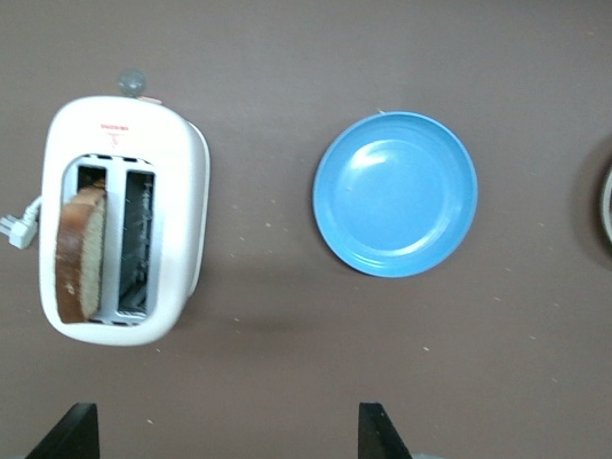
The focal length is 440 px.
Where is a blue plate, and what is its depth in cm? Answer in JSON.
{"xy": [395, 191], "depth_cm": 55.0}
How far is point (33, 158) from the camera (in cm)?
52.9
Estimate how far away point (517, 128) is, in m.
0.552
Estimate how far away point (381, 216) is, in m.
0.555
